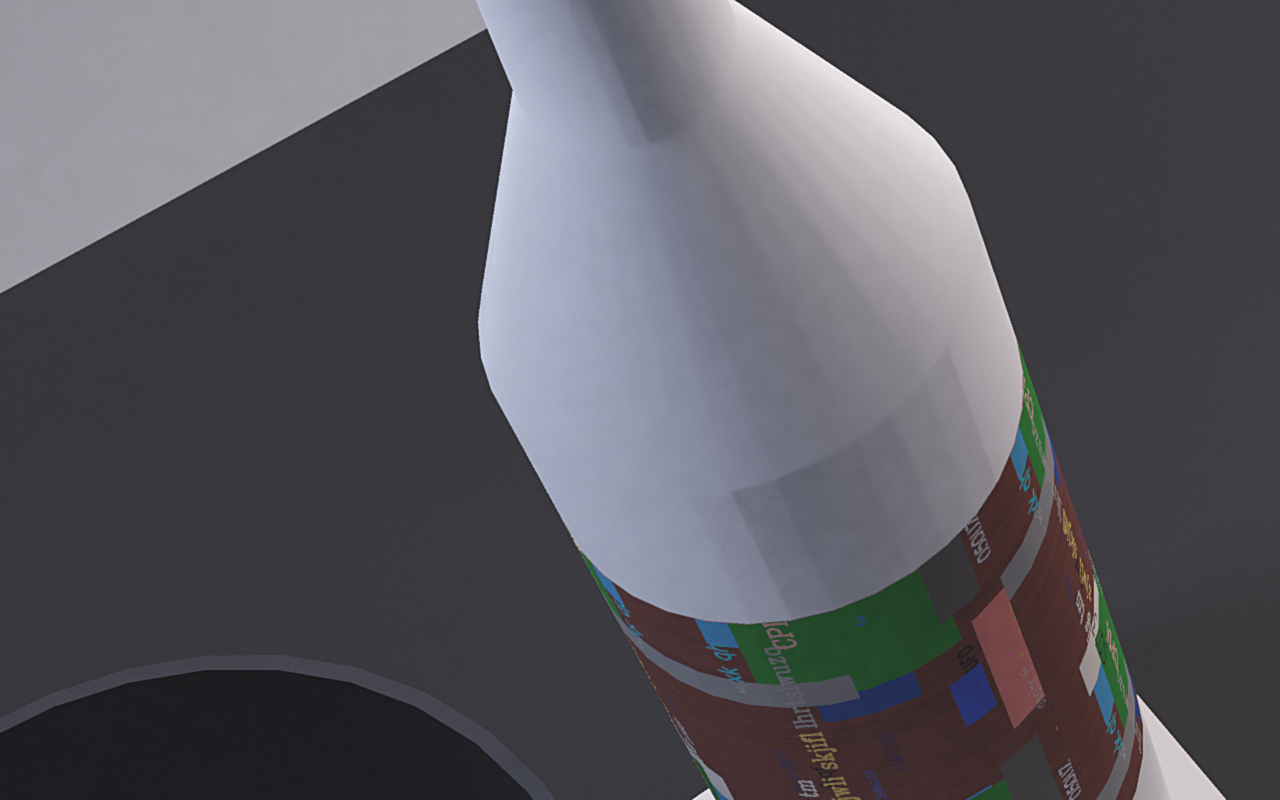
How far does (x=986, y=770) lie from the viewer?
1.906 ft

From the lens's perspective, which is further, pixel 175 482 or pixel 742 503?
pixel 175 482

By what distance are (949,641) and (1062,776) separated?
0.058m

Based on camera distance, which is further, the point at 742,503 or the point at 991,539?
the point at 991,539

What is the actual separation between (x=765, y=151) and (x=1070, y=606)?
12.5 centimetres

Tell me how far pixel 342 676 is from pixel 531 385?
0.123 meters

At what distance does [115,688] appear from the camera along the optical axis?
0.634 metres

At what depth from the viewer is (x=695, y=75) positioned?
47.6cm

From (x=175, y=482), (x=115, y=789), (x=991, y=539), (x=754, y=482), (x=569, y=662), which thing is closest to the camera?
(x=754, y=482)

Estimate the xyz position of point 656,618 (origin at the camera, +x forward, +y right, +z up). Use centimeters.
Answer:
(54.8, 0.3, -3.3)

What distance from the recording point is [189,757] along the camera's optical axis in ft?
2.144

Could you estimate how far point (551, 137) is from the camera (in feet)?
1.589

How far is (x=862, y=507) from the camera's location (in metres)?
0.518

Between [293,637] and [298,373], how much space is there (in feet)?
0.227

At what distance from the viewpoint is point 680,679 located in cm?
56.5

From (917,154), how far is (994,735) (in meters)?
0.108

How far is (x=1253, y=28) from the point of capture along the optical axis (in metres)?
0.773

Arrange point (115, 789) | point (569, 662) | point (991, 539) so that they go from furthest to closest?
point (569, 662) > point (115, 789) > point (991, 539)

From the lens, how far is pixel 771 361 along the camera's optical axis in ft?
1.632

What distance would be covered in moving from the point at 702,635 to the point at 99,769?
0.155 m

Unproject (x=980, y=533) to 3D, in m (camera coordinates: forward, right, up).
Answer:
(0.540, 0.051, -0.020)

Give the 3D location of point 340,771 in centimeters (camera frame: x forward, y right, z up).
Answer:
(65.3, -5.5, -6.8)
